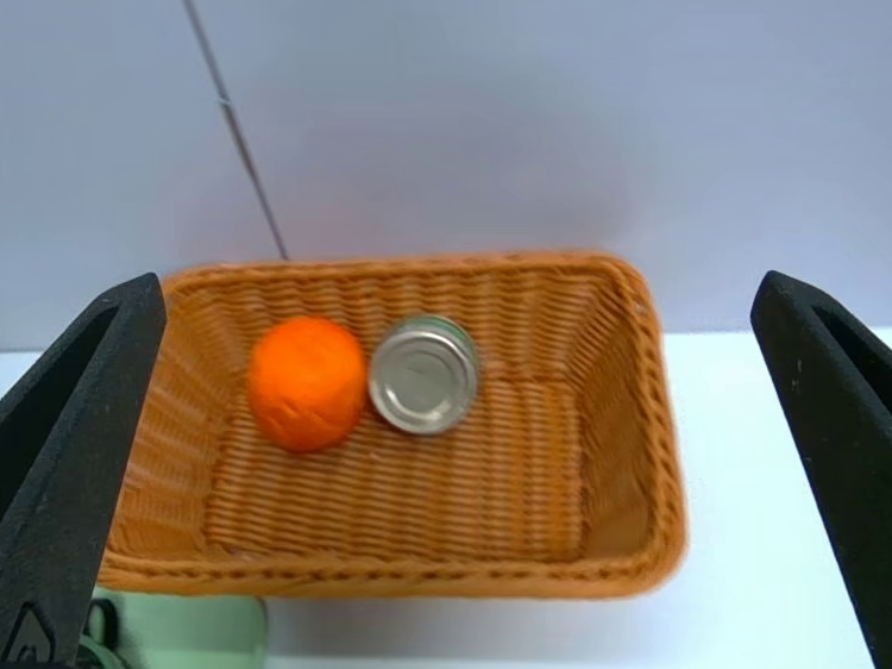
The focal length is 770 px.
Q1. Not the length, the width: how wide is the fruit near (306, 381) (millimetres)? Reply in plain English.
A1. A grasp on the fruit near (306, 381) requires a jaw opening of about 68 mm.

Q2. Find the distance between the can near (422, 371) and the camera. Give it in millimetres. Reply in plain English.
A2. The can near (422, 371) has a depth from the camera of 452 mm.

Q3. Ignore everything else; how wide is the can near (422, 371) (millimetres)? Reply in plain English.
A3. The span of the can near (422, 371) from edge to edge is 63 mm.

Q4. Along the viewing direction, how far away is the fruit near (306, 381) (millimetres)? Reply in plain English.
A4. Seen from the camera, the fruit near (306, 381) lies at a depth of 436 mm.

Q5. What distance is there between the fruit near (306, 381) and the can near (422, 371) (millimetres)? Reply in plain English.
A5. The distance separating the fruit near (306, 381) and the can near (422, 371) is roughly 68 mm.

